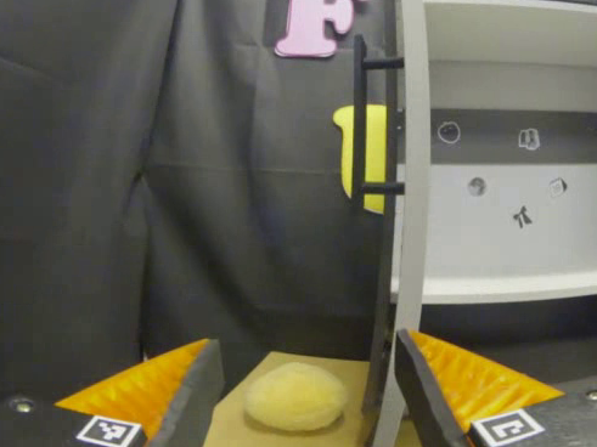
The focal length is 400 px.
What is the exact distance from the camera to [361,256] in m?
0.982

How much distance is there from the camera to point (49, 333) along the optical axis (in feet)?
2.363

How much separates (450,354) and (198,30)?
3.982ft

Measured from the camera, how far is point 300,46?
3.323 ft

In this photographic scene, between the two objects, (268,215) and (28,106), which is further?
(268,215)

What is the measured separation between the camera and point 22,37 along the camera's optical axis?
1.902 ft

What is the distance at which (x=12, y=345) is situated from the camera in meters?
0.623

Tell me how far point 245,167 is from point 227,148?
0.241 feet

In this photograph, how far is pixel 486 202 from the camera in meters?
0.731

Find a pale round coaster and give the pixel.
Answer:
(293, 396)

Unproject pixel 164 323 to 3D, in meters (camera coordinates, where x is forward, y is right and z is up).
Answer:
(1.061, -0.381, -0.346)

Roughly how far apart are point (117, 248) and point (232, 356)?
0.470 metres

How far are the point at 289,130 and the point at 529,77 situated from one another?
0.621 m

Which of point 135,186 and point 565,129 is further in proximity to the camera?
point 135,186

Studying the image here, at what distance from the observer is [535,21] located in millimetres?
463

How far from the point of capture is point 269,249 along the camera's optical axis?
102.2 cm

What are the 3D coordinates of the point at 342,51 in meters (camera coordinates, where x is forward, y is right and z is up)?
(0.983, 0.125, 0.542)

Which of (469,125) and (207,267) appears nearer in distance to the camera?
(469,125)
